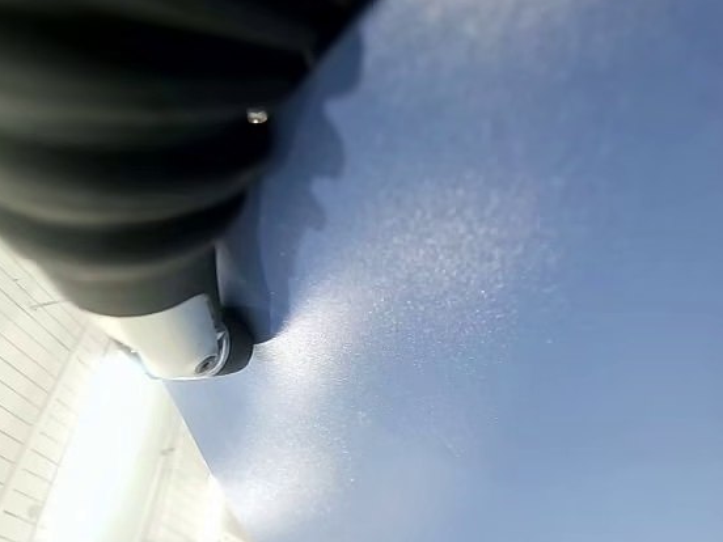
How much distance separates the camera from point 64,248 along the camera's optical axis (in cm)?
6.4

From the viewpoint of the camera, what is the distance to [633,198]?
0.206 ft

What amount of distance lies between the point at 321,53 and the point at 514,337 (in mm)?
62

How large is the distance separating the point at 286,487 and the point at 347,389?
0.065 metres

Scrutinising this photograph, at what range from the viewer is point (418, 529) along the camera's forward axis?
0.132m

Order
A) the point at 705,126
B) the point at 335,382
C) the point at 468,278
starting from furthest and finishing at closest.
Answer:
1. the point at 335,382
2. the point at 468,278
3. the point at 705,126

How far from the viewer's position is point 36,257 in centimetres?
6.6

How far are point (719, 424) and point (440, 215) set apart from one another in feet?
0.209

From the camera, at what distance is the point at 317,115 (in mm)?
72

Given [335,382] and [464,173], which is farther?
[335,382]

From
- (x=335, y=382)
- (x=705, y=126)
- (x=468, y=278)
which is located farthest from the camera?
(x=335, y=382)

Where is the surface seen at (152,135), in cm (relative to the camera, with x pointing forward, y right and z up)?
(5.6, -2.8, 1.8)

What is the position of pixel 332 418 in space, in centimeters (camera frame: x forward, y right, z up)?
(11.5, -0.8, -4.2)

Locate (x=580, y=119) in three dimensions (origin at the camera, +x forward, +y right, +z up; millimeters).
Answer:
(59, 30, 21)

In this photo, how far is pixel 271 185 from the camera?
3.21 inches

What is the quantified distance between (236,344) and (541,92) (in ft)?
0.273

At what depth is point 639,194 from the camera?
0.062 m

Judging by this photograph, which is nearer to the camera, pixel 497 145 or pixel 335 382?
pixel 497 145

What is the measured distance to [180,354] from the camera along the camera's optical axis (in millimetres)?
89

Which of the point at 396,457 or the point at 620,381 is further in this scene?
the point at 396,457

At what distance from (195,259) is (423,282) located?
0.044 meters

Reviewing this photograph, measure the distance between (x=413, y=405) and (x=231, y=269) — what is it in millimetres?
56

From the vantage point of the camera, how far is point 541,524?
0.107m
